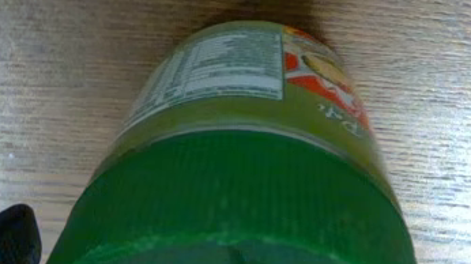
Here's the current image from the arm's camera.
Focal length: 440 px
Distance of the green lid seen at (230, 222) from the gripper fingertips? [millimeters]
about 43mm
